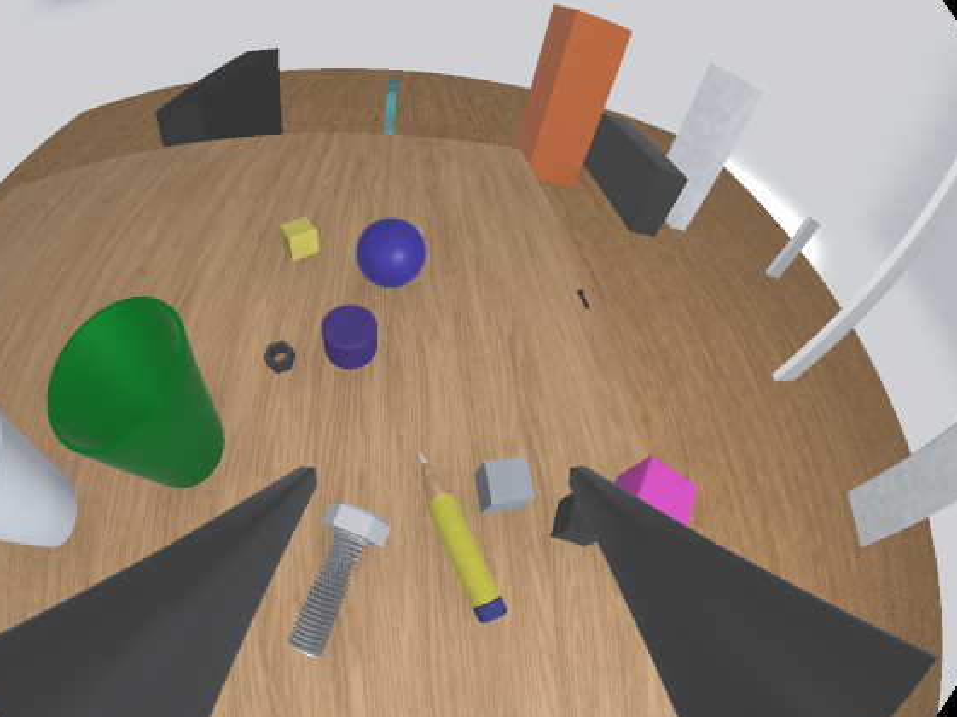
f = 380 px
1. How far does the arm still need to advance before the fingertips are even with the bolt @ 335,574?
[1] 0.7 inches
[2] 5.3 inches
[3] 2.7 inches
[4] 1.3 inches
[4]
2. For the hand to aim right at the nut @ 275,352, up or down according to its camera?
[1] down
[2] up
[2]
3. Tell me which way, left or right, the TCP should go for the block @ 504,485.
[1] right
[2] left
[1]
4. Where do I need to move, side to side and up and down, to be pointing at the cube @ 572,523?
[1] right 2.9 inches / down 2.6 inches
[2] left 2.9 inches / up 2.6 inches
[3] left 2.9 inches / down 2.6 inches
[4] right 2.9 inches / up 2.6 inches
[1]
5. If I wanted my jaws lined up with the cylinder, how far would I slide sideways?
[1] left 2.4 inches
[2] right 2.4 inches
[1]
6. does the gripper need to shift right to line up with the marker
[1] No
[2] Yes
[2]
